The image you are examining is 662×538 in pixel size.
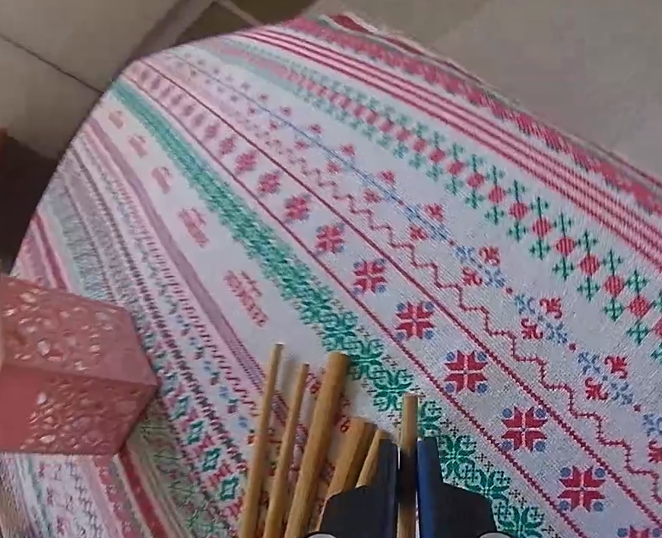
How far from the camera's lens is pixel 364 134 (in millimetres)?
218

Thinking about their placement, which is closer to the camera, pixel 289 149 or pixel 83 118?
pixel 289 149

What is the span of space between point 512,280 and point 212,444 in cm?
15.8

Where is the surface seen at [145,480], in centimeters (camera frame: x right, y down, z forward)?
(-11.3, 11.7, 23.8)

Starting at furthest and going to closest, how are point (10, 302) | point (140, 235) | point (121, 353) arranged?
point (140, 235)
point (121, 353)
point (10, 302)

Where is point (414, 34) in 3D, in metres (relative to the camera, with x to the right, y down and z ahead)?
(0.104, -0.337, 0.600)

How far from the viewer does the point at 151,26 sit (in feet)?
3.18

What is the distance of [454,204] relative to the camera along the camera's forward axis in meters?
0.18

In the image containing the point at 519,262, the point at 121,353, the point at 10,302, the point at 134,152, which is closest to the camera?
the point at 519,262

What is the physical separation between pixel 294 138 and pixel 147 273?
0.13 metres

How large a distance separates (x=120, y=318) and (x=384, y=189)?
184mm

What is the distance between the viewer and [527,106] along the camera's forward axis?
0.47 metres

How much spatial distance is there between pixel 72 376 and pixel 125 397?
40mm

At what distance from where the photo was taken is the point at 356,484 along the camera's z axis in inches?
6.28

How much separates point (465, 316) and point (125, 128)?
0.35 meters

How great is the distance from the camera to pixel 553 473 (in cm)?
12.7

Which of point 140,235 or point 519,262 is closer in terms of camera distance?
point 519,262

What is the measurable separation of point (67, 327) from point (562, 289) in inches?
9.47

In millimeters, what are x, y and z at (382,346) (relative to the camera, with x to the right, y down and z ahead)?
(20, 30, 177)

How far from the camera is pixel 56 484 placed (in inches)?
12.00

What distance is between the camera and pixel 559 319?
142 millimetres

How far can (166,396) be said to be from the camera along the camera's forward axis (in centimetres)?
24.3
